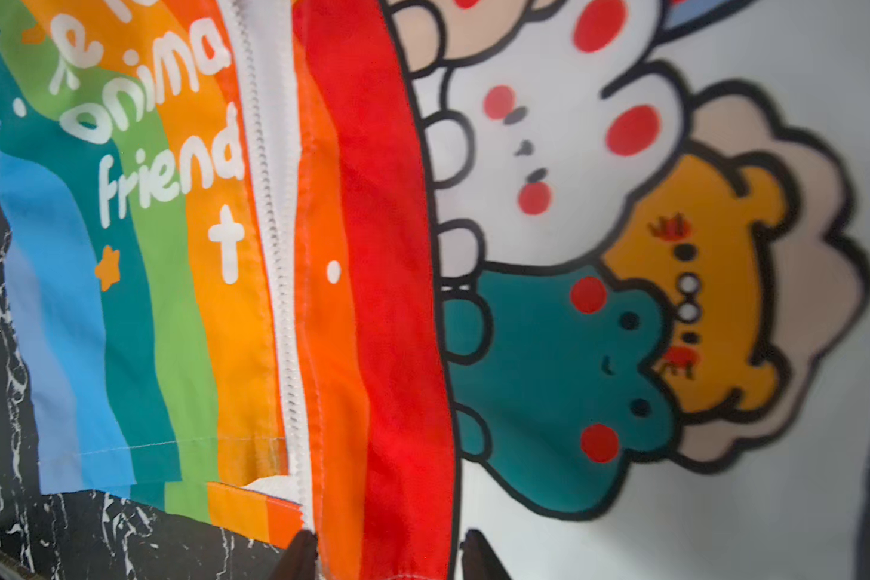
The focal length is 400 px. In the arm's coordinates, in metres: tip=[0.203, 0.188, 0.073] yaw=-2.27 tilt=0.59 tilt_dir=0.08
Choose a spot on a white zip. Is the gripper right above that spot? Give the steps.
White zip: pixel (277, 244)
Spot straight below the gripper: (458, 463)
Error right in the image ≈ -0.074 m
Error up in the image ≈ 0.075 m
Image right, in the arm's axes = (cos(yaw), sin(yaw)) = (cos(-2.27), sin(-2.27)) = (-0.644, -0.765)
Image up, in the arm's axes = (-sin(yaw), cos(yaw)) = (0.765, -0.644)
Move = error right × image right + error up × image up = -0.074 × (-0.644, -0.765) + 0.075 × (0.765, -0.644) = (0.105, 0.008) m
New position = tip + move = (0.203, 0.188) + (0.105, 0.008) = (0.308, 0.196) m
Distance to move = √(0.105² + 0.008²) = 0.105 m
Lined up (within 0.02 m)? 0.105 ≥ 0.02, so no
